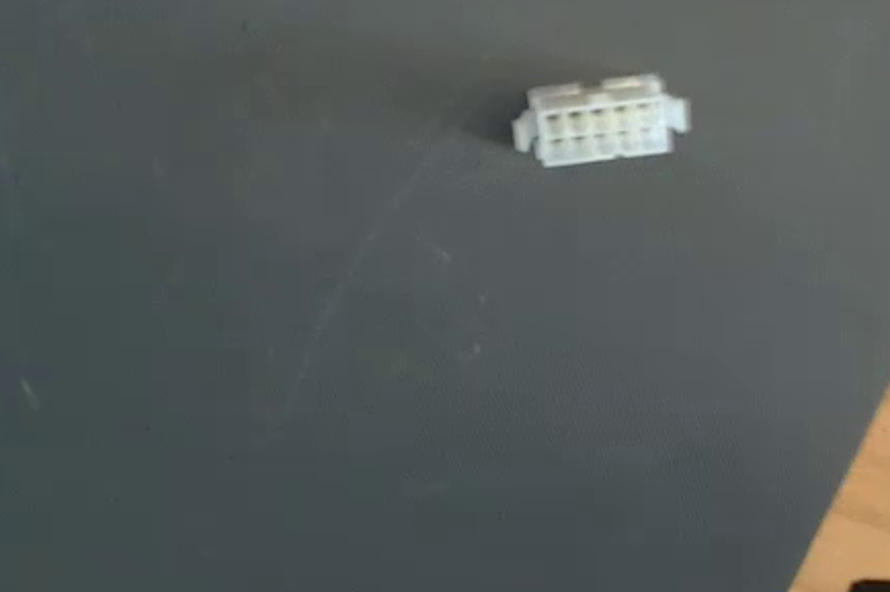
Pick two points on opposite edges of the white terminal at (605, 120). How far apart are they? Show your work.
True size ≈ 3.2 cm
Endpoints: (514, 131), (689, 110)
Apparent size = sqrt((689 - 514)^2 + (131 - 110)^2) = 176 px
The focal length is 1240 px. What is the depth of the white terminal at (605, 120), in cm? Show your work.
Depth = focal length * true size / apparent size = 1240 * 3.2 / 176 = 22.5 cm
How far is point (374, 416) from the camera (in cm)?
25.8
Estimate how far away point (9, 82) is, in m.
0.24
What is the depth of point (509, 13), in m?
0.23
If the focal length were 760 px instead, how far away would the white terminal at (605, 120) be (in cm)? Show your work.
Depth = focal length * true size / apparent size = 760 * 3.2 / 176 = 13.8 cm
